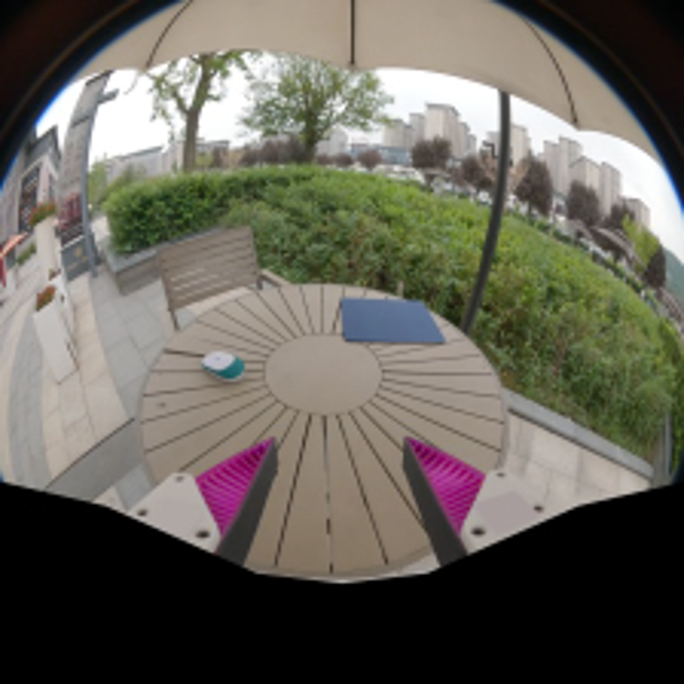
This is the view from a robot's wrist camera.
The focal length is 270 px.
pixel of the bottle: no bottle in this image
sensor-to-green hedge located at (367, 230) distance: 7 ft
deeper of the point at (459, 422) and the point at (319, 230): the point at (319, 230)
the slatted wooden chair located at (209, 270) distance to camera: 3 ft
